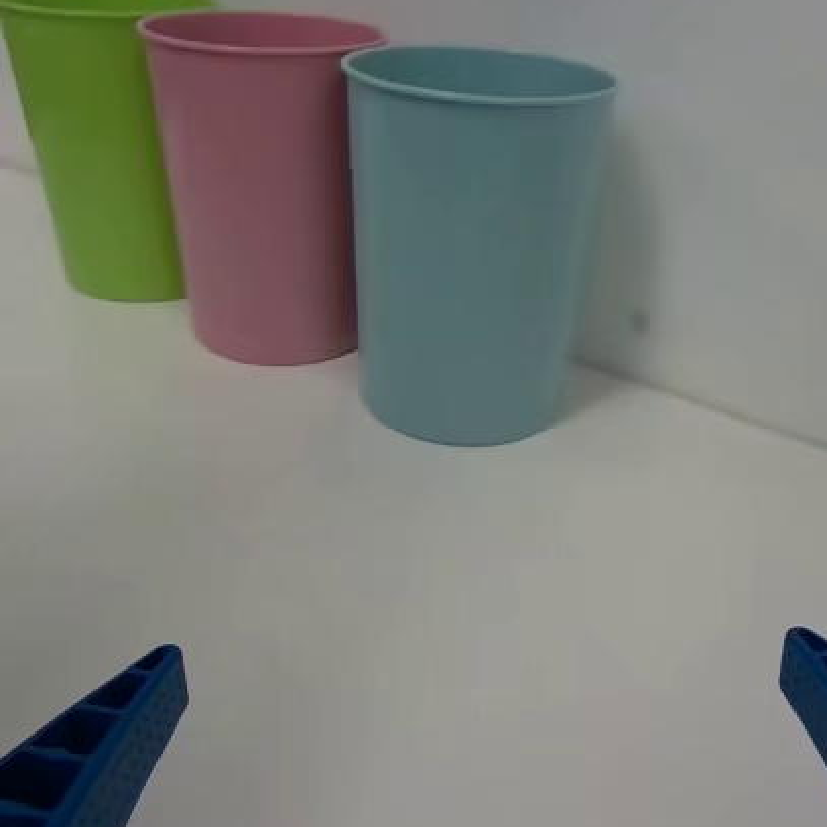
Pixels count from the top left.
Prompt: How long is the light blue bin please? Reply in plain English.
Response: At full length, the light blue bin measures close to 26.5 centimeters.

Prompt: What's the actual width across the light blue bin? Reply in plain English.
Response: The estimated width of the light blue bin is 14.6 centimeters.

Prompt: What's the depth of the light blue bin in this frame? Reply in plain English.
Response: The light blue bin is at a depth of 44.9 centimeters.

